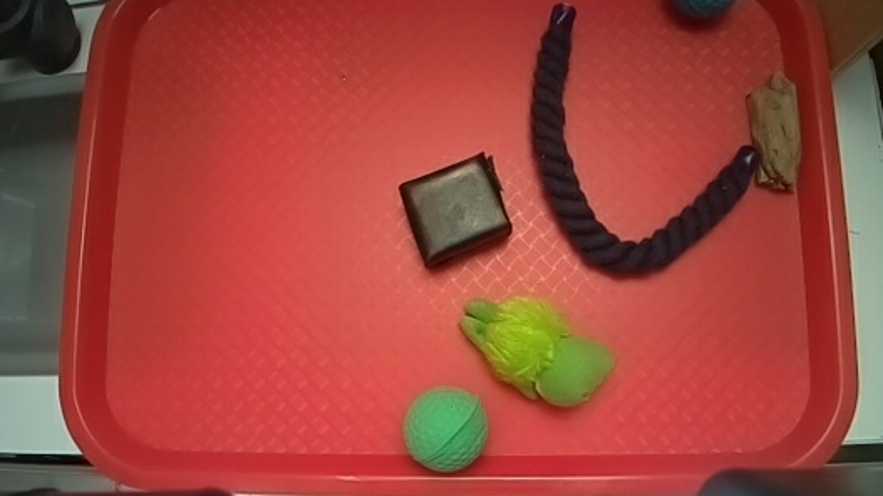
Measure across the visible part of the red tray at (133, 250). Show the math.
Actual size ≈ 41.6 cm
Edge pixels: (72, 217), (843, 217)
Size in the image = 843 − 72 = 771 px
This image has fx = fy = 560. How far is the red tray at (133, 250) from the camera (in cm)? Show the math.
Distance = focal length × actual size ÷ size in the image = 560 × 41.6 ÷ 771 = 30.2 cm
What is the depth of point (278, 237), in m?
0.305
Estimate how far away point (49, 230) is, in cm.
31.1
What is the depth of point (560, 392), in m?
0.269
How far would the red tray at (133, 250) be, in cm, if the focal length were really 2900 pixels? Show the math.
Distance = focal length × actual size ÷ size in the image = 2900 × 41.6 ÷ 771 = 156.5 cm
